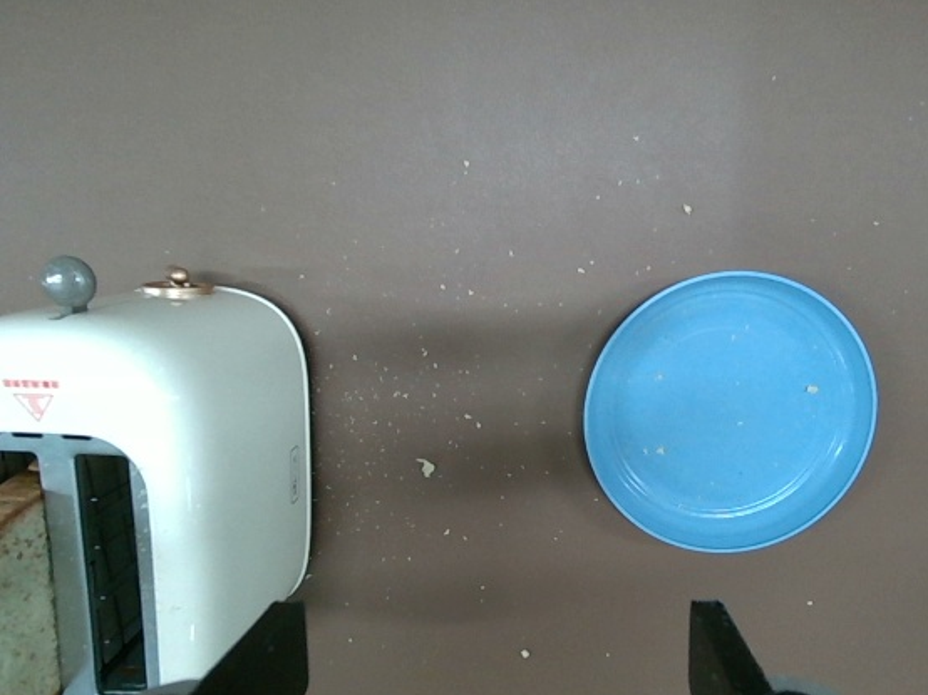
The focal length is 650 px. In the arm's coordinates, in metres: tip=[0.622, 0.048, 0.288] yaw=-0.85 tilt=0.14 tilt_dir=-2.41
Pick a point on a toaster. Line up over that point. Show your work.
Toaster: pixel (201, 463)
Going straight down, the gripper lands at: (525, 360)
Offset right in the picture ≈ -0.151 m
Offset up in the picture ≈ -0.013 m
Picture right, in the arm's axes = (cos(yaw), sin(yaw)) = (cos(-0.85), sin(-0.85)) = (0.660, -0.751)
Picture up, in the arm's axes = (-sin(yaw), cos(yaw)) = (0.751, 0.660)
Move = offset right * picture right + offset up * picture up = -0.151 * (0.660, -0.751) + (-0.013) * (0.751, 0.660) = (-0.109, 0.105) m
Target = tip + move = (0.622, 0.048) + (-0.109, 0.105) = (0.513, 0.153) m
Distance to move = sqrt((-0.109)^2 + 0.105^2) = 0.151 m
Already lined up (within 0.02 m)? 0.151 >= 0.02, so no
